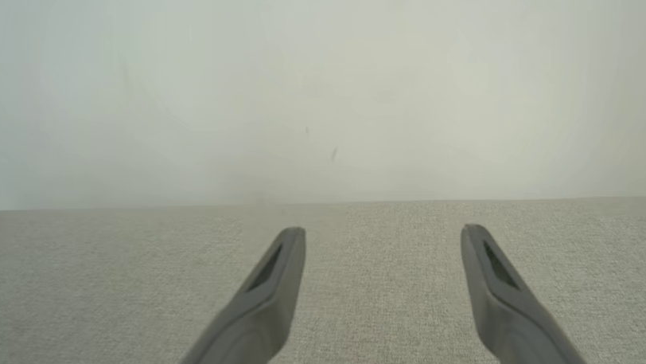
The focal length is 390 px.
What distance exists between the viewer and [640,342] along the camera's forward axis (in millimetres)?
169

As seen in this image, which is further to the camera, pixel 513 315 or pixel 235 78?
pixel 235 78

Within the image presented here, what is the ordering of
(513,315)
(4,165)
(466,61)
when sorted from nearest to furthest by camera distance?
1. (513,315)
2. (466,61)
3. (4,165)

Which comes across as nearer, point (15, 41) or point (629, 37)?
point (629, 37)

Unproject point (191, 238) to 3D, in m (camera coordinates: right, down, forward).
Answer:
(-0.110, 0.049, 0.354)

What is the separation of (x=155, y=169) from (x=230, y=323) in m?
0.585

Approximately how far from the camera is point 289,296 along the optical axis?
0.093m

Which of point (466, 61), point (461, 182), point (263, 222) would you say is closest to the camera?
point (263, 222)

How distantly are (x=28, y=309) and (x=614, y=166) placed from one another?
59.8 cm

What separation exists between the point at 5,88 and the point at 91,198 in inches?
7.17

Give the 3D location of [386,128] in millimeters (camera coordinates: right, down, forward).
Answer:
(83, -70, 511)

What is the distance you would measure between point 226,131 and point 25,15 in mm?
290

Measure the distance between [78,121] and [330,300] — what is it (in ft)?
1.760

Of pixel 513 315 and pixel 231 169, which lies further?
pixel 231 169

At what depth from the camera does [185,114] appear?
0.576 m

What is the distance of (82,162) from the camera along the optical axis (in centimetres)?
64.9

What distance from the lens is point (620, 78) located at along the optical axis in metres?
0.413

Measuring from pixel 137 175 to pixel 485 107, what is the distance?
19.85 inches

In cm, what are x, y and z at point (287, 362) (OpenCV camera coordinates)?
(-1.9, 9.5, 20.1)

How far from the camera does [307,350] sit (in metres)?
0.207

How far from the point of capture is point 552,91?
44.0 cm

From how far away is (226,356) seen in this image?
0.235 ft

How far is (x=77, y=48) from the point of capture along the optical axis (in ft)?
1.910
